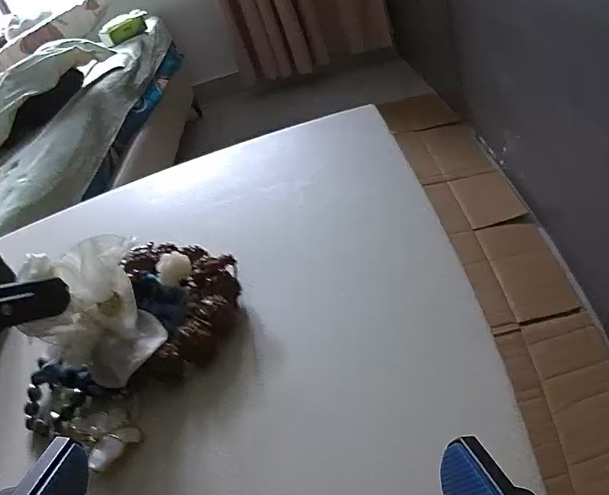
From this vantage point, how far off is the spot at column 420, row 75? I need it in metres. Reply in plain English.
Relative to the camera, the spot at column 420, row 75 sits at a depth of 1.496 metres.
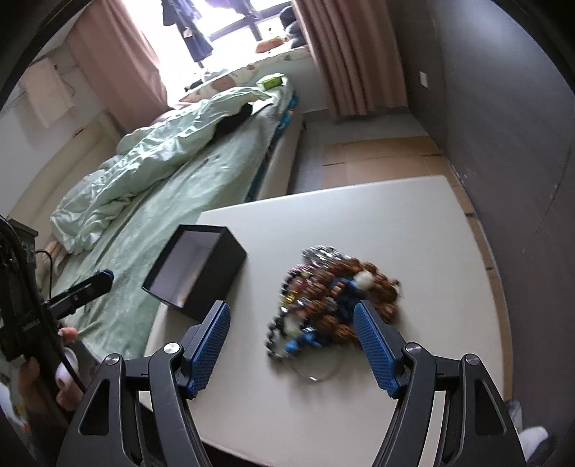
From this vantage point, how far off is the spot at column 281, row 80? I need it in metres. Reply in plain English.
Relative to the camera, the spot at column 281, row 80 sits at a depth of 1.038 metres.
